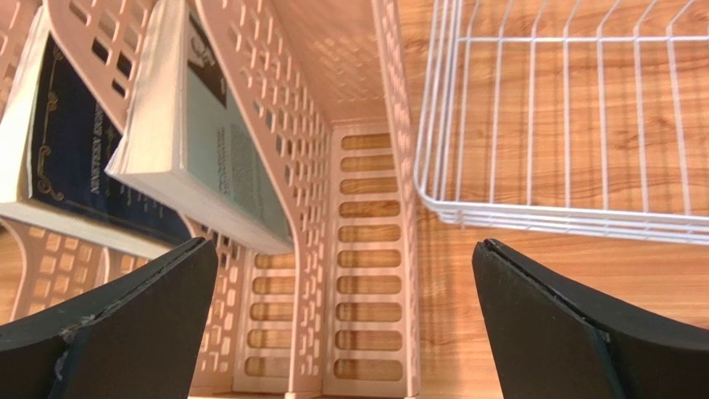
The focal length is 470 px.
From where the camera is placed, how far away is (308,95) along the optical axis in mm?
391

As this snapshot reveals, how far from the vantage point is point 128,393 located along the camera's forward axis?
0.093 m

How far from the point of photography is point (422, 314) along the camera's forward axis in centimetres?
40.1

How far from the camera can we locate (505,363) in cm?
12.3

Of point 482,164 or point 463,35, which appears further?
point 463,35

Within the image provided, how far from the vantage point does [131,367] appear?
9.4cm

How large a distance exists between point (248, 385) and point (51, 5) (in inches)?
12.46

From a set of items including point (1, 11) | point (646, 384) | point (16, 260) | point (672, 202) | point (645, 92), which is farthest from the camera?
point (16, 260)

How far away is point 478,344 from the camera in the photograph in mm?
385

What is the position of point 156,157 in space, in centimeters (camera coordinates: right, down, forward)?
(-11.2, -2.4, 26.1)

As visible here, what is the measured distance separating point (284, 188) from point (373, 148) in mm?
168

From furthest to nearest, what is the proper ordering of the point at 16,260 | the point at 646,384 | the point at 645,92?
1. the point at 16,260
2. the point at 645,92
3. the point at 646,384

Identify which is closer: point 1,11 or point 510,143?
point 1,11

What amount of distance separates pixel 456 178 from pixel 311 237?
15.2 centimetres

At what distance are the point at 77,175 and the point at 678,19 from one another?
54.3 centimetres

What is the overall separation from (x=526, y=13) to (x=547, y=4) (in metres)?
0.023

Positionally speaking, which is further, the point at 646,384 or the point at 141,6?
the point at 141,6

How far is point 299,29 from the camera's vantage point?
33.8 cm

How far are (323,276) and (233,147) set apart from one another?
0.462ft

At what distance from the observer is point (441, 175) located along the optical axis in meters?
0.445

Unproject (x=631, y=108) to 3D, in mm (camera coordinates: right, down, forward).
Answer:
(255, -84, 433)

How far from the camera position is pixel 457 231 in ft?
1.383

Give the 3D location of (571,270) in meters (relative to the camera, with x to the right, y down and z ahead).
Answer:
(0.181, 0.060, 0.393)
